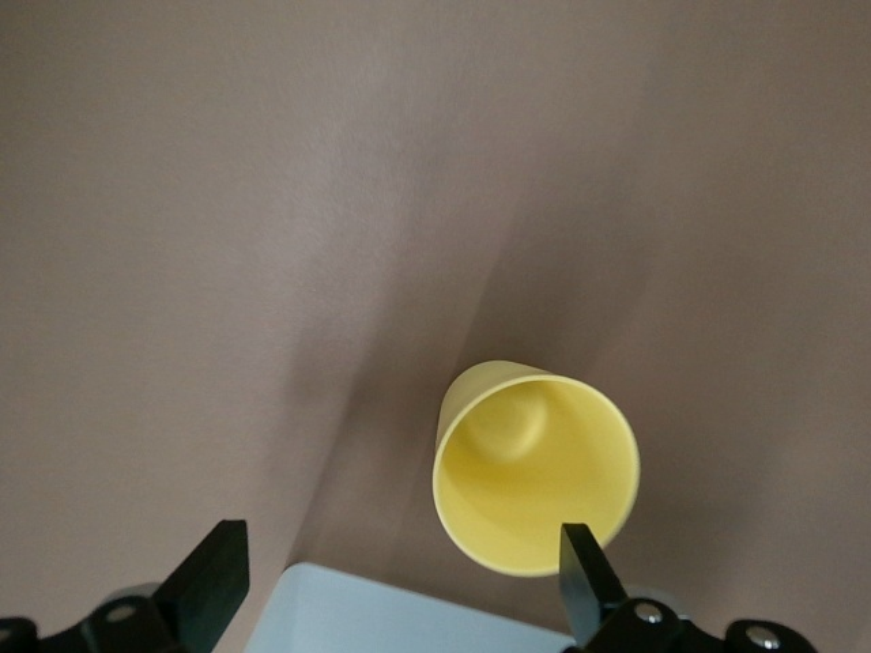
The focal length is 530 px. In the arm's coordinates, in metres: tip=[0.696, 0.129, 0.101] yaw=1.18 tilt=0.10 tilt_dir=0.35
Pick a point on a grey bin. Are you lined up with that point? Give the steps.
Grey bin: pixel (407, 619)
Going straight down, the gripper lands at: (404, 418)
Offset right in the picture: about -0.001 m
Offset up in the picture: about -0.112 m
Picture right, in the arm's axes = (cos(yaw), sin(yaw)) = (cos(1.18), sin(1.18)) = (0.381, 0.925)
Picture up, in the arm's axes = (-sin(yaw), cos(yaw)) = (-0.925, 0.381)
Move = offset right * picture right + offset up * picture up = -0.001 * (0.381, 0.925) + (-0.112) * (-0.925, 0.381) = (0.103, -0.044) m
New position = tip + move = (0.696, 0.129) + (0.103, -0.044) = (0.799, 0.085) m
Length of the move = sqrt(0.103^2 + (-0.044)^2) = 0.112 m
Lined up (within 0.02 m)? 0.112 >= 0.02, so no
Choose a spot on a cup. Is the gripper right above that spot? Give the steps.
Cup: pixel (538, 468)
Going straight down, the gripper lands at: (404, 418)
Offset right in the picture: about 0.064 m
Offset up in the picture: about -0.018 m
Picture right, in the arm's axes = (cos(yaw), sin(yaw)) = (cos(1.18), sin(1.18)) = (0.381, 0.925)
Picture up, in the arm's axes = (-sin(yaw), cos(yaw)) = (-0.925, 0.381)
Move = offset right * picture right + offset up * picture up = 0.064 * (0.381, 0.925) + (-0.018) * (-0.925, 0.381) = (0.041, 0.052) m
New position = tip + move = (0.696, 0.129) + (0.041, 0.052) = (0.737, 0.181) m
Length of the move = sqrt(0.041^2 + 0.052^2) = 0.066 m
Lined up (within 0.02 m)? 0.066 >= 0.02, so no
